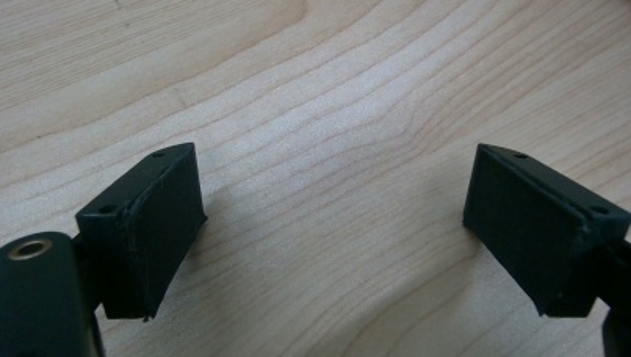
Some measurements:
Can you tell how far point (578, 147) is from the camera? No need to be exact. Answer: approximately 12 centimetres
Tell me how far into the scene point (338, 226) sits, measured from the camera. No need to be exact. Answer: approximately 10 centimetres
Estimate the camera's range to point (279, 50). No need to be exact. Answer: approximately 13 centimetres
How far does point (498, 77) lie from the point of view of this shot? No need to be exact. Answer: approximately 13 centimetres
Tell me the distance from the viewpoint to point (179, 162). No need to be exact. Answer: approximately 8 centimetres
Point (457, 329) and point (340, 58): which of them is farther from the lens? Answer: point (340, 58)
How far apart, point to point, are point (457, 329) and point (279, 50)? No need to be exact. Answer: approximately 11 centimetres
how far apart point (340, 58) and point (179, 162)
No need to be exact. Answer: approximately 8 centimetres
